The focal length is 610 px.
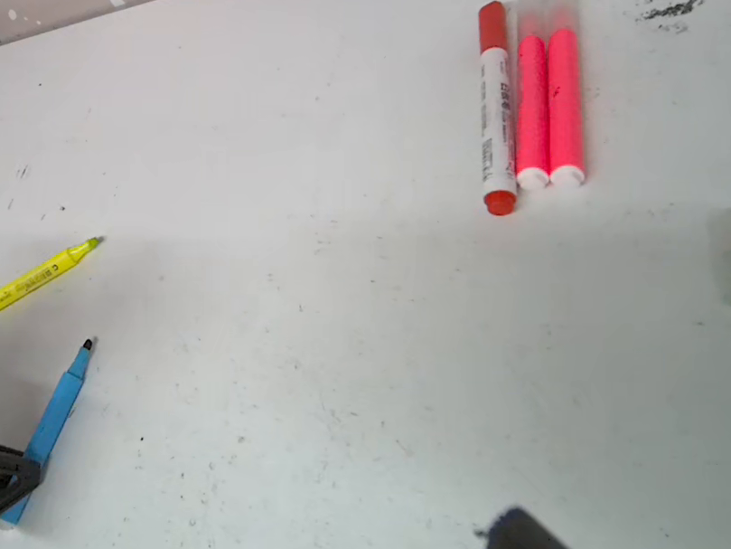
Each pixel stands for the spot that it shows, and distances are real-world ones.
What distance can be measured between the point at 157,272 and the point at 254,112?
14.3cm

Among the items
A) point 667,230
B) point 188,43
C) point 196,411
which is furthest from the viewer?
point 188,43

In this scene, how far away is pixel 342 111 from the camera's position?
0.44 m

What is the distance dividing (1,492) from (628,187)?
1.289ft

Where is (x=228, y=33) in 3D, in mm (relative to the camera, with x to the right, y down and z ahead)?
(-125, -207, 532)

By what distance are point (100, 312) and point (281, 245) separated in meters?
0.15

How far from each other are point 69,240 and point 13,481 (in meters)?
0.19

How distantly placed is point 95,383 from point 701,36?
40.9cm

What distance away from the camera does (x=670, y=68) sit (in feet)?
1.22

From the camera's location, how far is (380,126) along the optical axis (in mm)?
420

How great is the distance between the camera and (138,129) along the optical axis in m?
0.52

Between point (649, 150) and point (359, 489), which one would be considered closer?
point (359, 489)

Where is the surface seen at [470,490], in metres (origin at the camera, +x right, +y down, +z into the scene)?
(0.041, 0.088, 0.309)

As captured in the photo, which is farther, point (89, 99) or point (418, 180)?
point (89, 99)

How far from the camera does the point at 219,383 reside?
374 mm

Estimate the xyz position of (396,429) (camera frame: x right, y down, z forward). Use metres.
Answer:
(0.010, 0.070, 0.331)

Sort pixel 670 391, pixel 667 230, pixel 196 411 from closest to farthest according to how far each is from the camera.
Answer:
1. pixel 670 391
2. pixel 667 230
3. pixel 196 411

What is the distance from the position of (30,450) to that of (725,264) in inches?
15.80

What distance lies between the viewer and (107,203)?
0.48m

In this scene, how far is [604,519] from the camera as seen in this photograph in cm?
29.2

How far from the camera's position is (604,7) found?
0.40 m

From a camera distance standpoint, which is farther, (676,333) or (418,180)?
(418,180)

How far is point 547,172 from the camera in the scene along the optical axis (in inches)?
13.93
